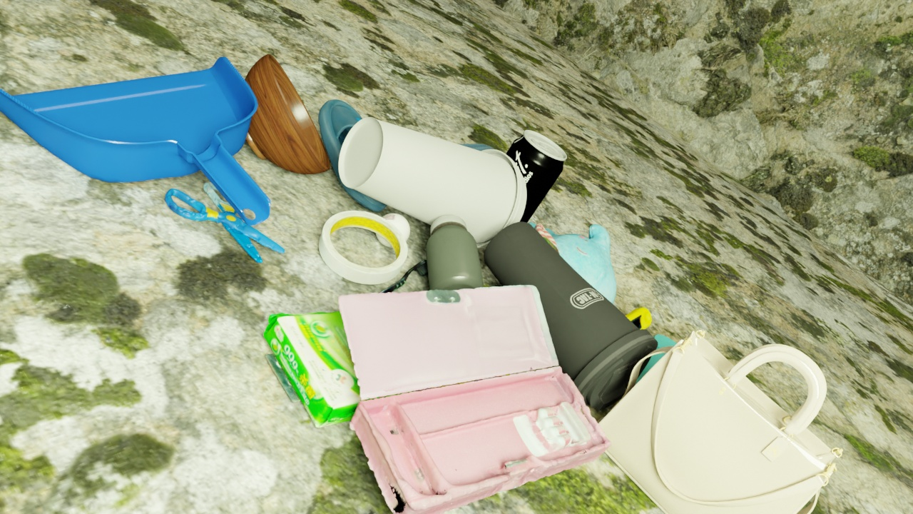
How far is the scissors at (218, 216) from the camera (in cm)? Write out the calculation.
Edge pixels: (175, 188), (282, 252)
Real size parallel to the image plane ≈ 12.5 cm
Size in the image = sqrt((282 - 175)^2 + (252 - 188)^2) = 125 px
Focal length ≈ 650 px
Depth = focal length * real size / size in the image = 650 * 12.5 / 125 = 65.0 cm
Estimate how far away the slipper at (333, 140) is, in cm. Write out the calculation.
Edge pixels: (339, 99), (370, 211)
Real size parallel to the image plane ≈ 15.0 cm
Size in the image = sqrt((370 - 339)^2 + (211 - 99)^2) = 116 px
Depth = focal length * real size / size in the image = 650 * 15.0 / 116 = 84.1 cm
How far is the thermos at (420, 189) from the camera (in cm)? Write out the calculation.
Edge pixels: (344, 138), (524, 210)
Real size parallel to the image plane ≈ 23.5 cm
Size in the image = sqrt((524 - 344)^2 + (210 - 138)^2) = 194 px
Depth = focal length * real size / size in the image = 650 * 23.5 / 194 = 78.7 cm
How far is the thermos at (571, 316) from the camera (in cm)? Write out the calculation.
Edge pixels: (485, 247), (629, 377)
Real size parallel to the image plane ≈ 21.9 cm
Size in the image = sqrt((629 - 485)^2 + (377 - 247)^2) = 194 px
Depth = focal length * real size / size in the image = 650 * 21.9 / 194 = 73.4 cm
